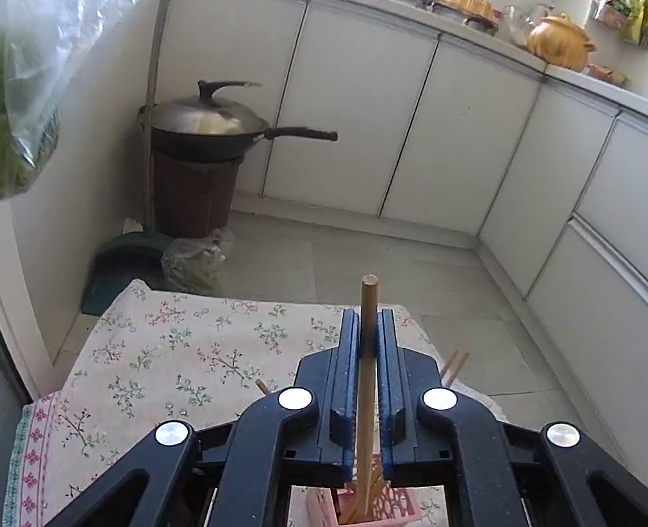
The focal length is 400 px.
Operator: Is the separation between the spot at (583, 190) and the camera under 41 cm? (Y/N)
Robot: N.
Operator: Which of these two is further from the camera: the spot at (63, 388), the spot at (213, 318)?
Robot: The spot at (213, 318).
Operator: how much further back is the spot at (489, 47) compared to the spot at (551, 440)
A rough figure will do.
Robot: 93 cm.
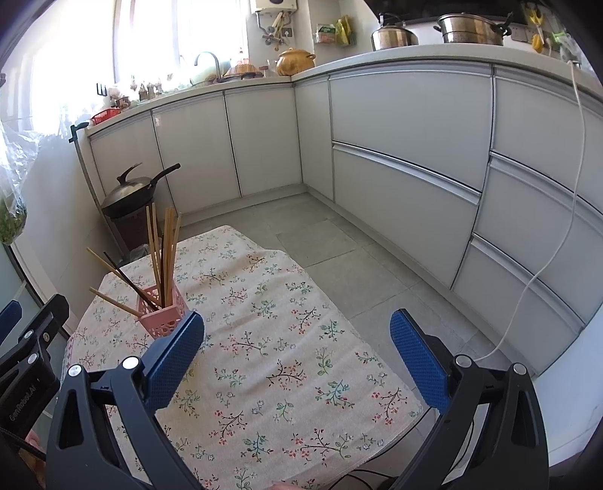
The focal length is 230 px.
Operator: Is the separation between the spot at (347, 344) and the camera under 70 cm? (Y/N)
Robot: Y.
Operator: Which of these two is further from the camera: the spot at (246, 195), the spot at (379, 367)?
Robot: The spot at (246, 195).
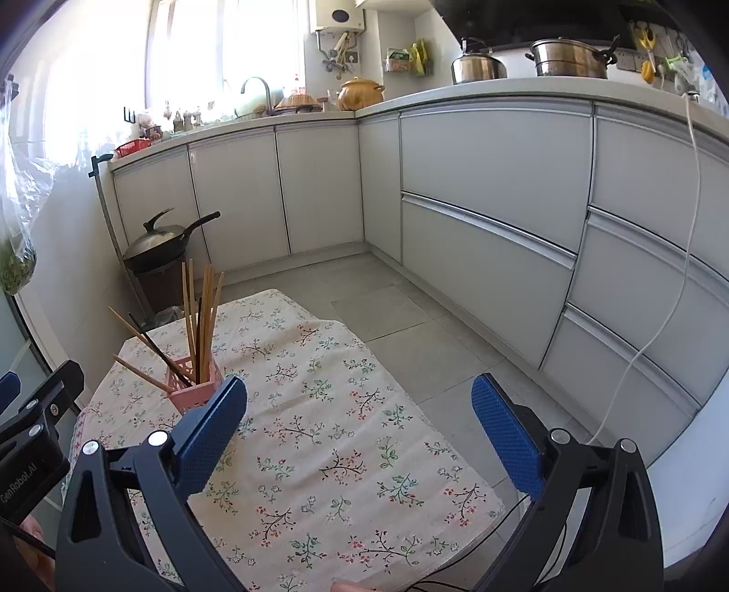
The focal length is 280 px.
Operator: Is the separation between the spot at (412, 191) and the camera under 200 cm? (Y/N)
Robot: Y.
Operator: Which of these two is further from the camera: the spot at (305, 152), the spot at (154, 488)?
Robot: The spot at (305, 152).
